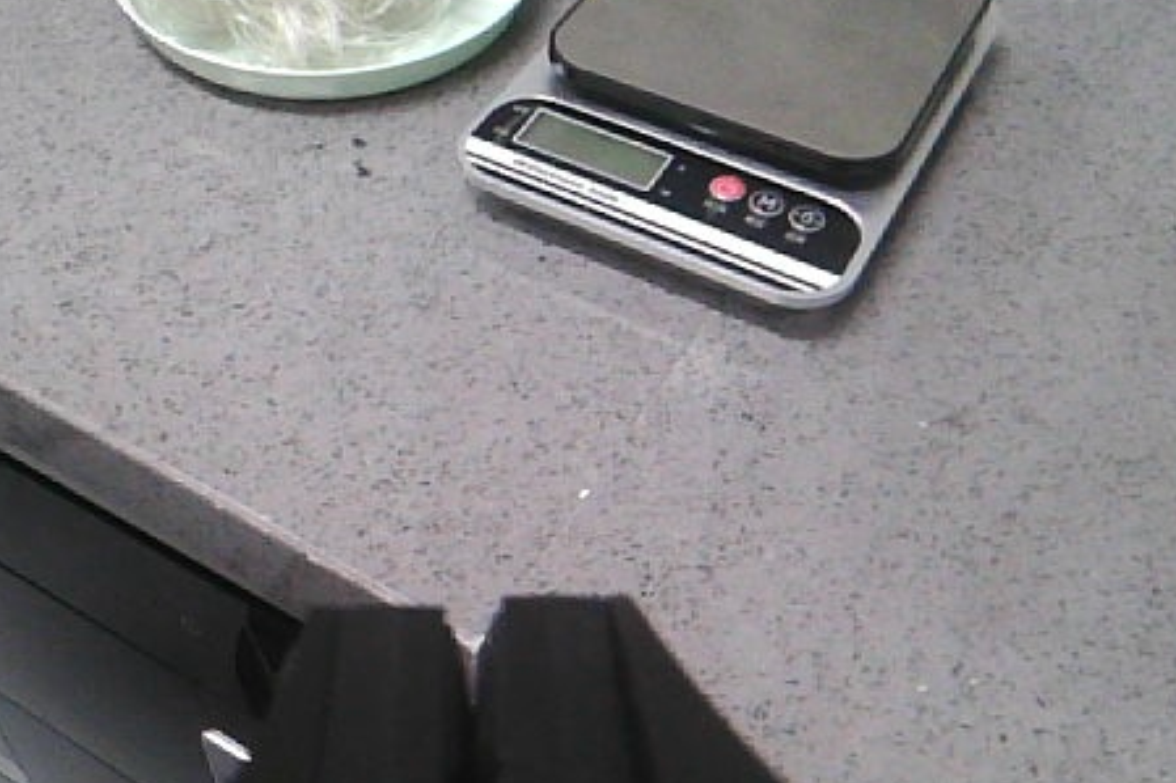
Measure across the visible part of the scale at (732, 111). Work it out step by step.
Physical span ≈ 14.1 cm
Edge pixels: (567, 14), (925, 156)
Span in the image = √((925 − 567)² + (156 − 14)²) = 385 px
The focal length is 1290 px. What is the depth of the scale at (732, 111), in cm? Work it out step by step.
Depth = focal length × physical span / span in the image = 1290 × 14.1 / 385 = 47.2 cm
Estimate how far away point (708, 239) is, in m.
0.431
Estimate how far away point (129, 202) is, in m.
0.476
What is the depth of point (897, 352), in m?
0.425
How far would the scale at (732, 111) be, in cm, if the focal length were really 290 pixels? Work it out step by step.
Depth = focal length × physical span / span in the image = 290 × 14.1 / 385 = 10.6 cm
